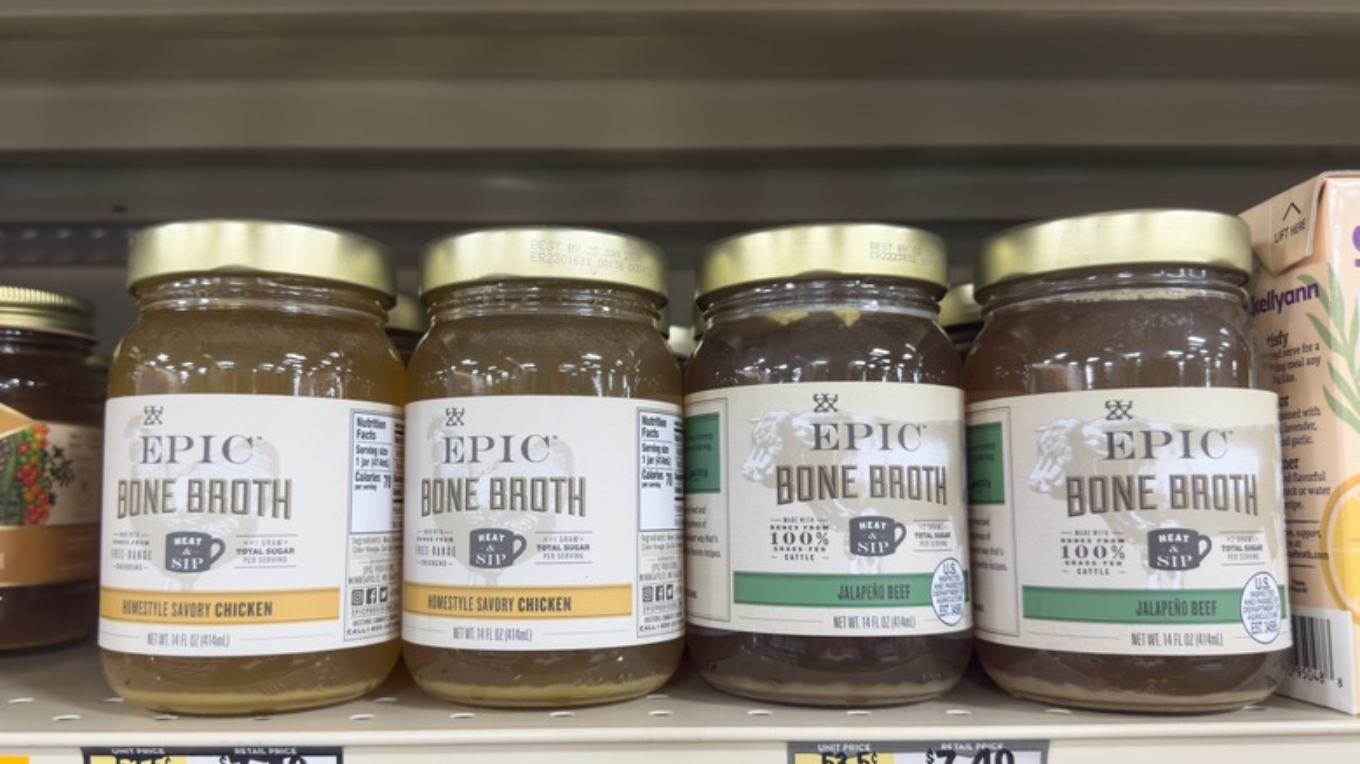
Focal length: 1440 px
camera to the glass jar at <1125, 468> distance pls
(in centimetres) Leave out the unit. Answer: 36.9
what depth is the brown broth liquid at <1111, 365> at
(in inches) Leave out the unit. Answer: 14.7
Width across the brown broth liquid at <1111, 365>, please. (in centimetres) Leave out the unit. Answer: 7.4
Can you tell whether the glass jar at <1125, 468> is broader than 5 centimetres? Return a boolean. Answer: true
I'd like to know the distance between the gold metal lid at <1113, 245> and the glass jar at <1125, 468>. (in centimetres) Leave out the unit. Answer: 5.9
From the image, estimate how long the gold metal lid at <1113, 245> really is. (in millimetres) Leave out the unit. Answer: 73
